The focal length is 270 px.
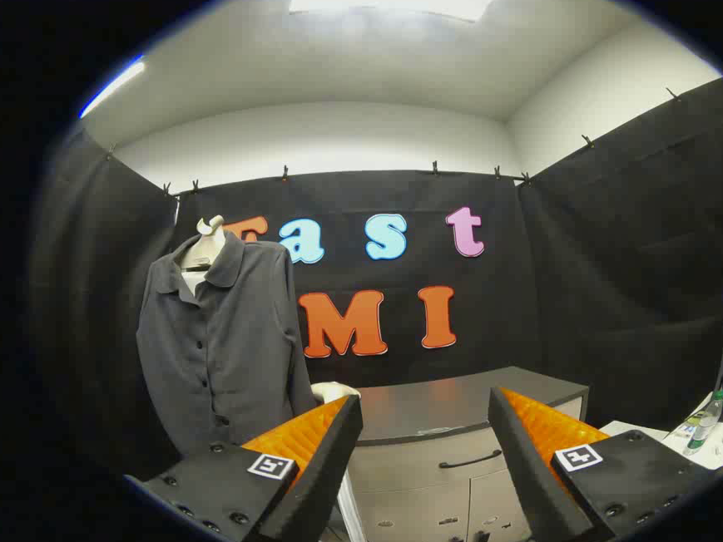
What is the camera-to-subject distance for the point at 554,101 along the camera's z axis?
1486 millimetres

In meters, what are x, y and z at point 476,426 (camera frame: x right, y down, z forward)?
(0.184, 0.312, 0.370)

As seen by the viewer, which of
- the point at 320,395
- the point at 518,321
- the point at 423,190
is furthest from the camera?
the point at 423,190

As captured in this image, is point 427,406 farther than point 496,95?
No

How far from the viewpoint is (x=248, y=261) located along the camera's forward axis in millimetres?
584

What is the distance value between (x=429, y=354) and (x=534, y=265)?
0.826m

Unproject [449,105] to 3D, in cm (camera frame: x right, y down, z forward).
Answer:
(77.1, -198.5, 220.8)

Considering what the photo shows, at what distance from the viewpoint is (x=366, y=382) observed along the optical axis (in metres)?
1.178

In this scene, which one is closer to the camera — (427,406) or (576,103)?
(427,406)

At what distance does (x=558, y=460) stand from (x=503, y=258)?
4.779 ft

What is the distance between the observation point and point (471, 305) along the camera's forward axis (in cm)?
125.6

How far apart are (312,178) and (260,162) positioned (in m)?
0.741

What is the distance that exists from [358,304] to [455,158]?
5.350 ft

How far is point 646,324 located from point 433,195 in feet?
4.280

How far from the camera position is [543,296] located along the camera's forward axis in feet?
4.036

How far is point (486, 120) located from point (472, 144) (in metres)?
0.575

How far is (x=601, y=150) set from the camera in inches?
31.23

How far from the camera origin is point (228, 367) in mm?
500

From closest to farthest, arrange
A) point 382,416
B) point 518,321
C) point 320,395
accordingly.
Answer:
point 382,416, point 320,395, point 518,321

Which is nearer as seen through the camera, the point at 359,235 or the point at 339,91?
the point at 359,235

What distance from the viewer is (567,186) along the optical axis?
1.065 meters

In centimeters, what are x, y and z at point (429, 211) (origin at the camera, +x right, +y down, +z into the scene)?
(35.4, -37.1, 140.0)

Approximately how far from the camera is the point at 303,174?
1516mm
